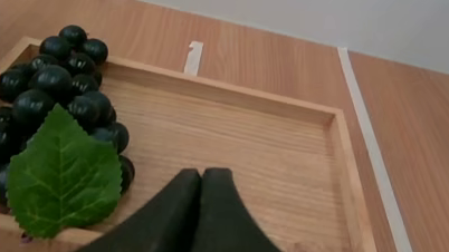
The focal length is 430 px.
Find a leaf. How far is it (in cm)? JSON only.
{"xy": [63, 177], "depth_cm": 20.9}
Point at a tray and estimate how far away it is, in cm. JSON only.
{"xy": [263, 154], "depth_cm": 31.8}
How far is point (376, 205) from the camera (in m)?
0.318
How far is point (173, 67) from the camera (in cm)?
39.2
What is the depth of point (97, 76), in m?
0.311
